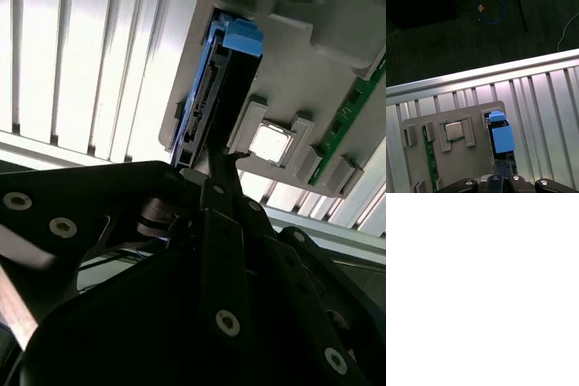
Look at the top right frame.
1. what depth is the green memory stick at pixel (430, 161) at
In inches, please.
11.4 inches.
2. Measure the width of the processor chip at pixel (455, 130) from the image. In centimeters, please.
3.3 centimeters.
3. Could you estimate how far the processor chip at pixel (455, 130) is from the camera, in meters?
0.306 meters.
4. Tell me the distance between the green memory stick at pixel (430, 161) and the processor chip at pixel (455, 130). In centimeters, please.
7.0 centimeters.
